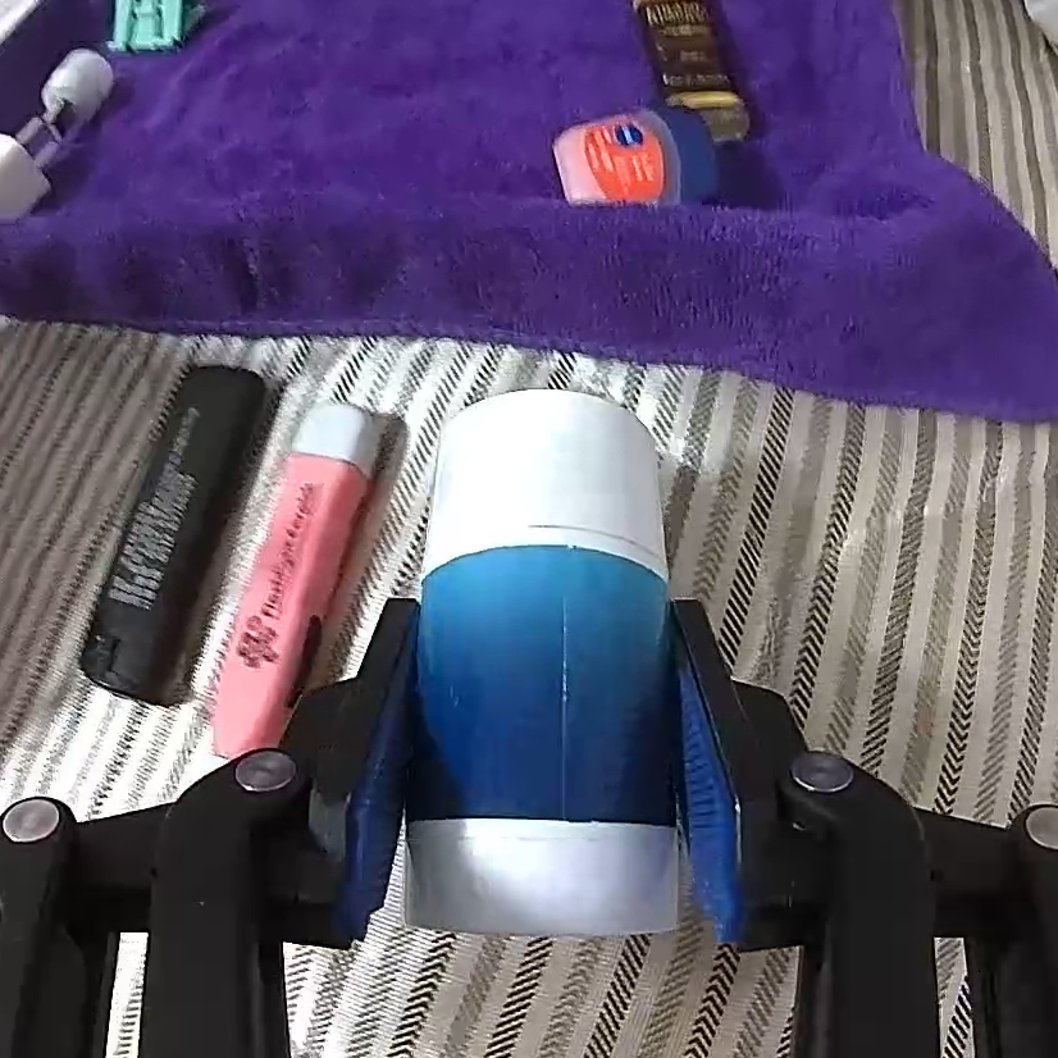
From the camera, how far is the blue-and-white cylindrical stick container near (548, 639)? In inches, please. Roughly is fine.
approximately 4 inches
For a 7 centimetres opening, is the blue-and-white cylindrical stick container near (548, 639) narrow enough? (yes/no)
yes
